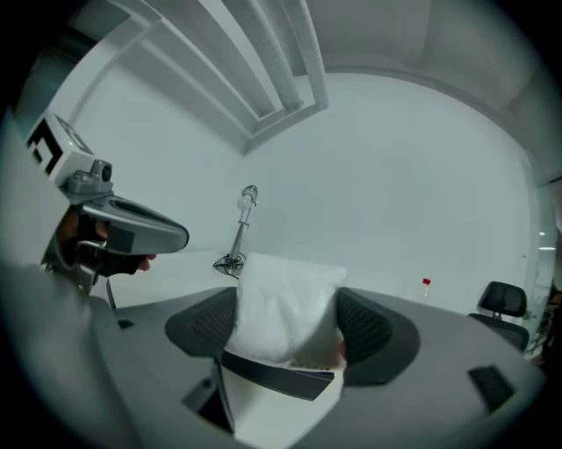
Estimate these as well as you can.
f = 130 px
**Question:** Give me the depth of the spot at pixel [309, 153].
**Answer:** about 696 mm

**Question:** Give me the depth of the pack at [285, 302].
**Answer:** about 75 mm

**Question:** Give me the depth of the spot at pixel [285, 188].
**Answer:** about 723 mm

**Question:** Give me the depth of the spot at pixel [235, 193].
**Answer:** about 867 mm

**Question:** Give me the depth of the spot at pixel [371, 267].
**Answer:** about 513 mm

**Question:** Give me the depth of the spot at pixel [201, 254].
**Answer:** about 684 mm

